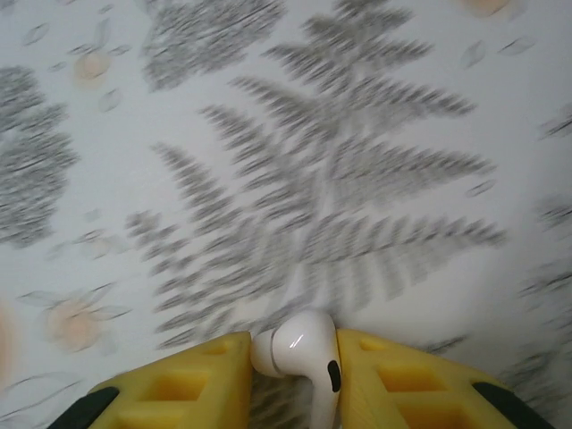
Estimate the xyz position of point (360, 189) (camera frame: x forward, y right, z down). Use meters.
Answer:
(0.099, 0.020, -0.007)

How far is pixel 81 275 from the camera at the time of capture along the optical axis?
10.3 centimetres

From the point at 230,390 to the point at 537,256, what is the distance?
0.283ft

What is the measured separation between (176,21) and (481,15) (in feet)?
0.301

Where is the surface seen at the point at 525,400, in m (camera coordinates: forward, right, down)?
(0.090, 0.062, 0.049)

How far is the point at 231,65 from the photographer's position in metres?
0.105

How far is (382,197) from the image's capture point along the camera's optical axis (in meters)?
0.098

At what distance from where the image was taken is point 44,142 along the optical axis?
0.354 feet

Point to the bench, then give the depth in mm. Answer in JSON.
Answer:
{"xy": [357, 134], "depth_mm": 100}

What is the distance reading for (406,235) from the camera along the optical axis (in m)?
0.097

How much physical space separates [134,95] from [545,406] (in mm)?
144

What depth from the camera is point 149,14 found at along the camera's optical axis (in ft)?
0.358

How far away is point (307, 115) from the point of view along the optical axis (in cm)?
10.2

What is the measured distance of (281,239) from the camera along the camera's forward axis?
99 mm

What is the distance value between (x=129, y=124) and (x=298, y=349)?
0.082 m
